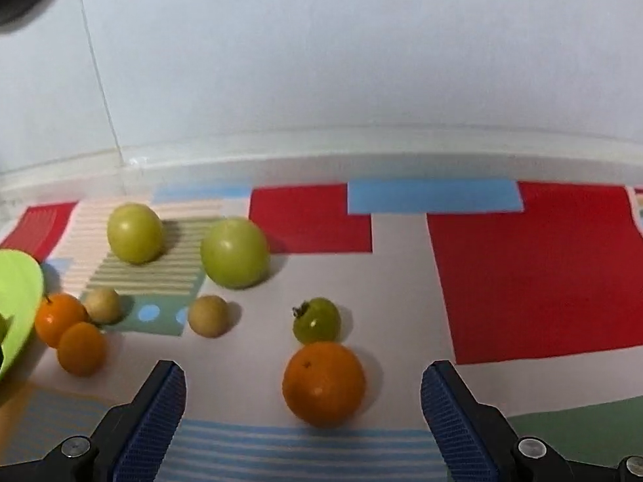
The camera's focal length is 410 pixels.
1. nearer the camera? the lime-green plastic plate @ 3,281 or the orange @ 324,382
orange
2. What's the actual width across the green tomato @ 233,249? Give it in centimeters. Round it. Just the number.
5
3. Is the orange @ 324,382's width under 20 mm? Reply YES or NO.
NO
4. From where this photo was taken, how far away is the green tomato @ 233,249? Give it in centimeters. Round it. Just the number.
26
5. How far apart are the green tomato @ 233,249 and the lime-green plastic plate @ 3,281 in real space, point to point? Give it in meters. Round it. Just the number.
0.24
